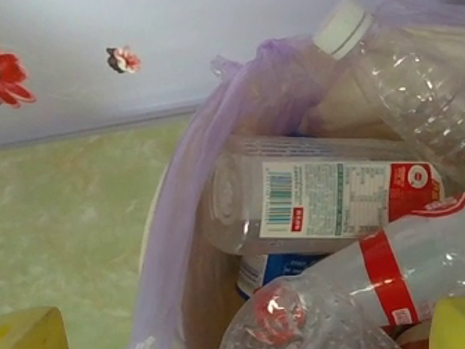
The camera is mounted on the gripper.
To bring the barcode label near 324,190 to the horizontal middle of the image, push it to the left.
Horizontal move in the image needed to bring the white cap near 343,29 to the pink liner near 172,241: left.
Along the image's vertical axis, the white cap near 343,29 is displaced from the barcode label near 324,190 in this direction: up.
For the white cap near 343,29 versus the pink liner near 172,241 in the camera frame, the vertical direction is up.
